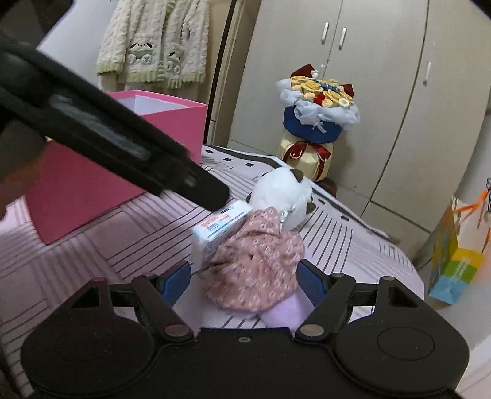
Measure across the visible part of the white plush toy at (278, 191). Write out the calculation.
Physical span ~ 7.2 cm
Edges: (262, 176), (305, 217)
Apparent span = sqrt((305 - 262)**2 + (217 - 176)**2) = 59 px
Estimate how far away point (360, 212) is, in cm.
90.1
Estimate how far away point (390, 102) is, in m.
0.657
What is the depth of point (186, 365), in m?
0.044
